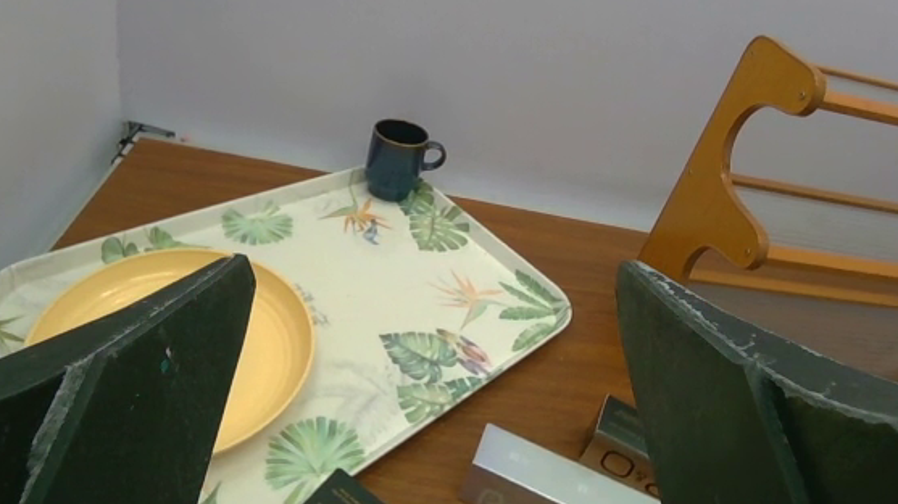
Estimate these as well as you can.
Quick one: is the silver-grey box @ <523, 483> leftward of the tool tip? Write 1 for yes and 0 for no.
0

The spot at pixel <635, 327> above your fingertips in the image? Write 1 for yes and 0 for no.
0

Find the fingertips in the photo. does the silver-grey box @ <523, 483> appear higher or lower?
lower

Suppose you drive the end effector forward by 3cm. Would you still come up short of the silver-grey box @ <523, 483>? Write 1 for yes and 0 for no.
1

